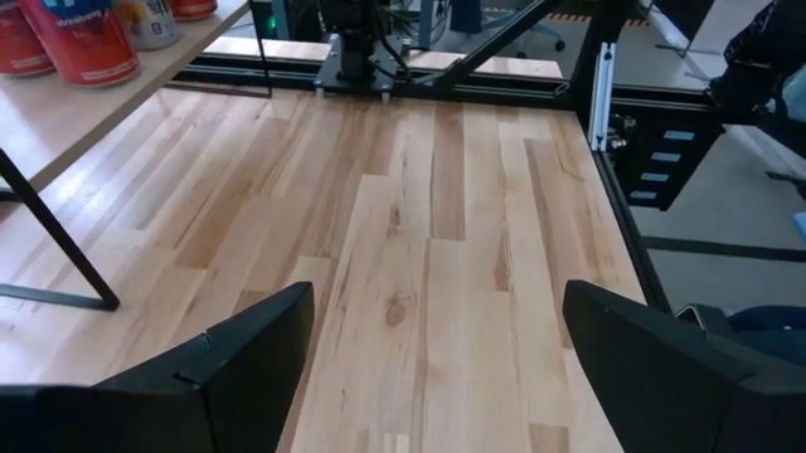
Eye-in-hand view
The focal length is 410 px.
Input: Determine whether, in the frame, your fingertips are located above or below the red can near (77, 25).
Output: below
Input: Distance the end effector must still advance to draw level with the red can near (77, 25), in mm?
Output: 273 mm
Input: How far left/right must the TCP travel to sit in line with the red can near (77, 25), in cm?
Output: 28.2 cm left
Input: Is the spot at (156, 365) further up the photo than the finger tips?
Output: no
